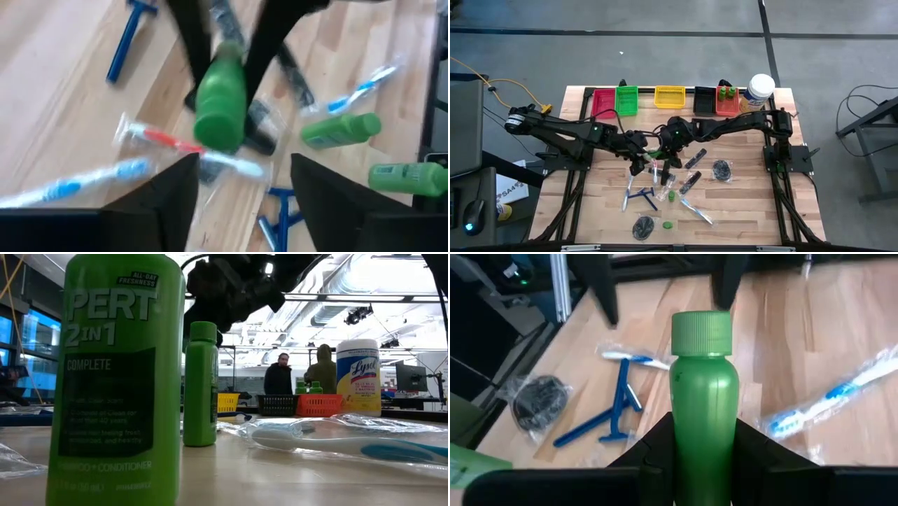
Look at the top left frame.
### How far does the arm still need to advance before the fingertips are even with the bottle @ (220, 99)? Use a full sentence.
The forward offset of the bottle @ (220, 99) from the gripper's fingertips along the tool axis is 0.7 cm.

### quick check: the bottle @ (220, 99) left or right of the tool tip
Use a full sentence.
To reach the bottle @ (220, 99), the hand has to go left.

